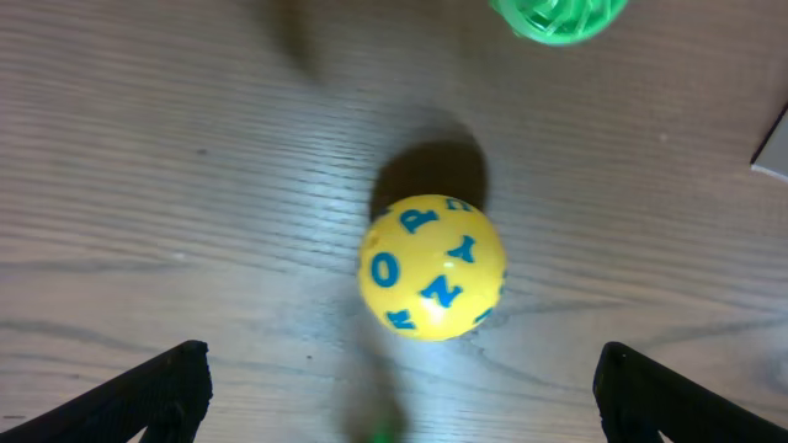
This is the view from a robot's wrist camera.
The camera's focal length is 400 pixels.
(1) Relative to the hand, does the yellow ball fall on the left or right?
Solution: Right
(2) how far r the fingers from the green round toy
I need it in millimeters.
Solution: 134 mm
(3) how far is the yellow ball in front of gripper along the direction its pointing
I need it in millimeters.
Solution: 60 mm
